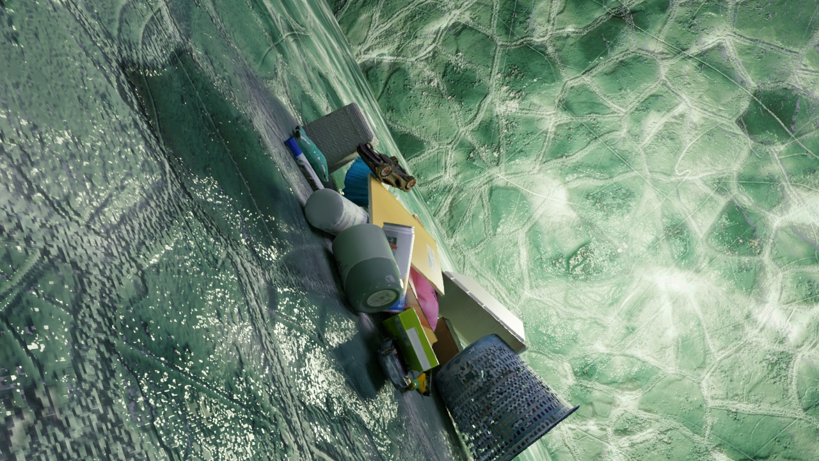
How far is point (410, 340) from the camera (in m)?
0.84
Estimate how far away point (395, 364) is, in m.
0.78
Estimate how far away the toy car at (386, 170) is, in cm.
104.3
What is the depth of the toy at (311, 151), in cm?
98.4
